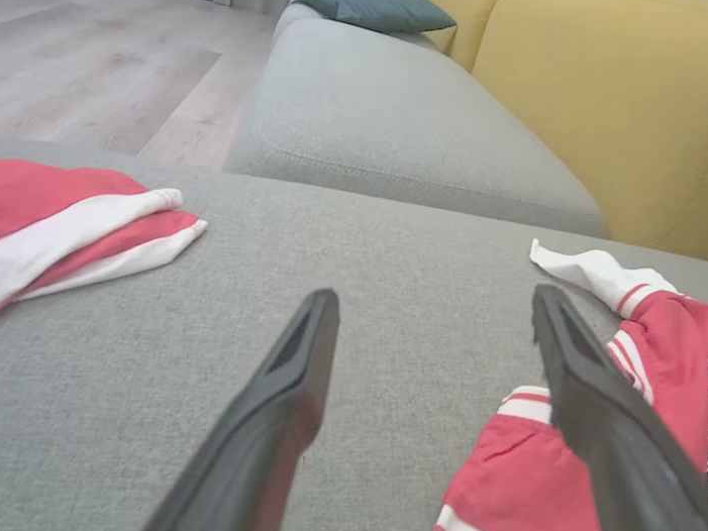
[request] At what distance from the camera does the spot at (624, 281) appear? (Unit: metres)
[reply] Maybe 0.347 m.
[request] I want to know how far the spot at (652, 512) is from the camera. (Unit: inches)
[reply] Looks like 2.1 in.
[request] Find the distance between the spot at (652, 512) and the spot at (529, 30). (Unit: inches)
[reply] Around 53.9 in.
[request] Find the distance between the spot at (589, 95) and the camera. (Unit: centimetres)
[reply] Somewhere near 87.6 cm.
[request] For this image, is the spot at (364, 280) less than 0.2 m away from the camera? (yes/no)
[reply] No.
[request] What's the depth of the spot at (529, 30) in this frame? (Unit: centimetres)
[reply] 119.6 cm or so.
